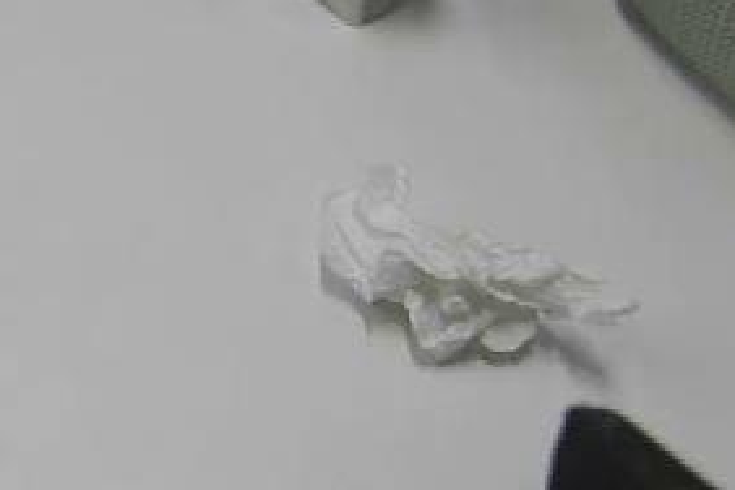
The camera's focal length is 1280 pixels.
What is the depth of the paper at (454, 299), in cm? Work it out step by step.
Physical span ≈ 4.5 cm
Edges: (422, 357), (490, 237)
Span in the image = √((490 - 422)² + (357 - 237)²) = 138 px
Depth = focal length · physical span / span in the image = 1280 · 4.5 / 138 = 41.7 cm
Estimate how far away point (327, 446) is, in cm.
37.7
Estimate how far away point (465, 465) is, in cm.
37.5
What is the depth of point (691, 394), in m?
0.397
